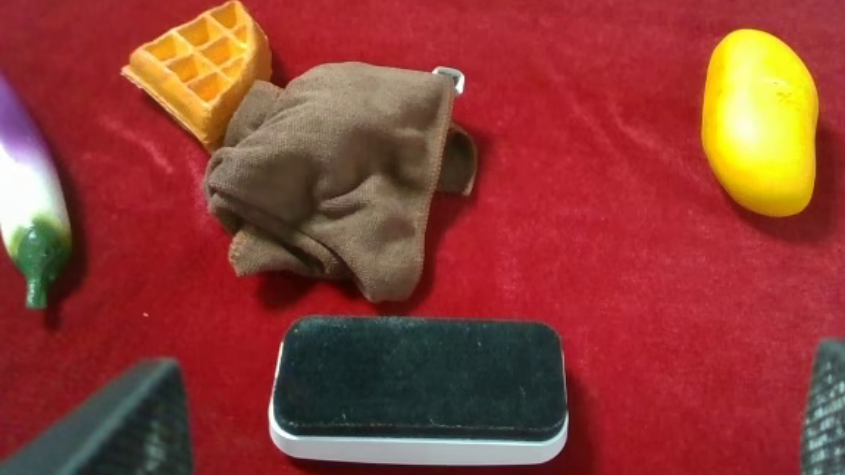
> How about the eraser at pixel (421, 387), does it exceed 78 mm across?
No.
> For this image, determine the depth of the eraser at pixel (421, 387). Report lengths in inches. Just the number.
13.6
